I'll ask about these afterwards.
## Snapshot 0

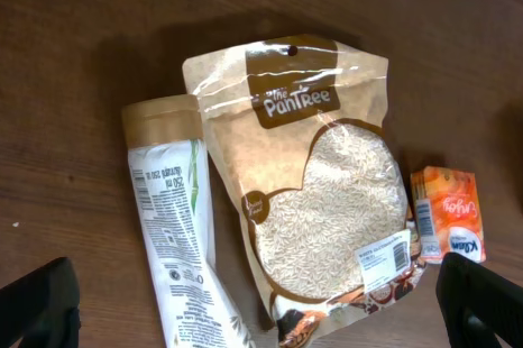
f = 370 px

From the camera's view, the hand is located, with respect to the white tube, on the right.
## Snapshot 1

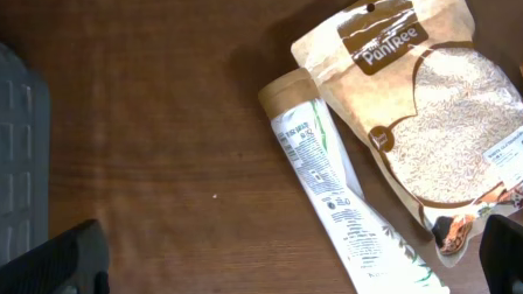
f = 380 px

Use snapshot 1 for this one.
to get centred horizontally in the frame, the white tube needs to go left.
